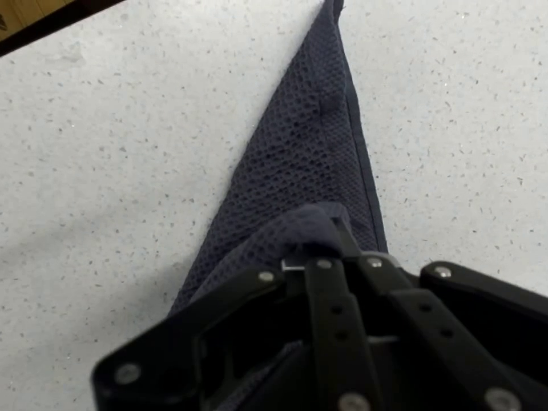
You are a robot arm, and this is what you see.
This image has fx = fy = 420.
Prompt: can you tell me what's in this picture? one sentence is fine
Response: a black gripper is over a dark, textured piece of cloth on a white speckled surface, with a bit of something yellowish-brown in the top left corner.

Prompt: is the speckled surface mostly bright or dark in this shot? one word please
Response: bright

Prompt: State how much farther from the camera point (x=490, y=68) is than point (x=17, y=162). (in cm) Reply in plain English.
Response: 3.9 centimeters more distance.

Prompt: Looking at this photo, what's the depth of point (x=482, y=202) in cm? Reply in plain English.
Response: 29.8 centimeters.

